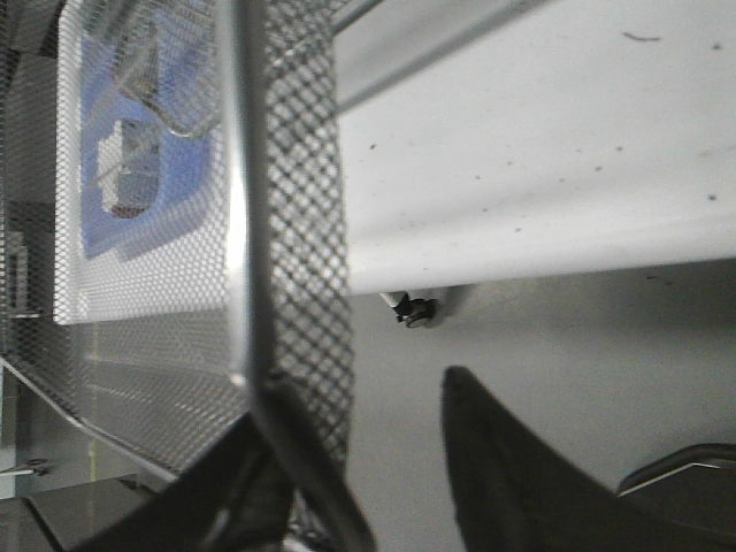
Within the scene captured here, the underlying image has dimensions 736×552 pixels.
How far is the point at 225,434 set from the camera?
0.289ft

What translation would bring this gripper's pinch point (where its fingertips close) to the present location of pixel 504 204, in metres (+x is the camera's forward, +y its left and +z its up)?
(0.063, -0.041, 0.050)

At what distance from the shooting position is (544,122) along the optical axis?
0.552ft

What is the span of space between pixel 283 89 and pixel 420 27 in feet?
0.46

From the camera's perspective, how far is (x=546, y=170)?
0.550ft

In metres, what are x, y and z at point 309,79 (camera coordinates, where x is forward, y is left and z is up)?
(0.099, 0.009, 0.032)

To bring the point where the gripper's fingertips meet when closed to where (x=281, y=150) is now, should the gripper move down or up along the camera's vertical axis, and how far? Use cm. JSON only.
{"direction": "up", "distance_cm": 4.8}

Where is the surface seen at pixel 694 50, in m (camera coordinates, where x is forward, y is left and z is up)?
(0.137, -0.079, 0.051)

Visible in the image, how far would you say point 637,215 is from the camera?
0.486ft

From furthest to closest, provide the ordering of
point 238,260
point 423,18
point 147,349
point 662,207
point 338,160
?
point 147,349
point 423,18
point 662,207
point 338,160
point 238,260

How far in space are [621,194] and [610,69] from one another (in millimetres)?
34

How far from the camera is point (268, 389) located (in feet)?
0.23

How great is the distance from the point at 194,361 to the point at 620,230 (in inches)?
6.95

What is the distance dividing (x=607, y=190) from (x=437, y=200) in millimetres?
62

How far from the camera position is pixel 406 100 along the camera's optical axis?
213 millimetres

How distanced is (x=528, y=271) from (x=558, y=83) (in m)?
0.06

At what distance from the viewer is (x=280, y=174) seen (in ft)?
0.27

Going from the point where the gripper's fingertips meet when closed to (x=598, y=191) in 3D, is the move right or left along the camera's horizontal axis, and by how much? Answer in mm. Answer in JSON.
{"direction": "right", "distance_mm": 61}

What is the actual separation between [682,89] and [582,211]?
0.125 feet

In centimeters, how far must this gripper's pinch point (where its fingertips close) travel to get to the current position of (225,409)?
11.7

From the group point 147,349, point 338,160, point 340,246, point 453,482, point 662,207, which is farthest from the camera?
point 147,349

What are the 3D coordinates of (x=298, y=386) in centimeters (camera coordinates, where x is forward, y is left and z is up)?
(7.9, 0.9, -1.7)

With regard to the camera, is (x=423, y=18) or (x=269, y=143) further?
(x=423, y=18)

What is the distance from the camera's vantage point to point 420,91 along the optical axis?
208mm

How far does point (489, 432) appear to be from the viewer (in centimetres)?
8.6

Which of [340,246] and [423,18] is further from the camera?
[423,18]

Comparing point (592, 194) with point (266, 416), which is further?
point (592, 194)
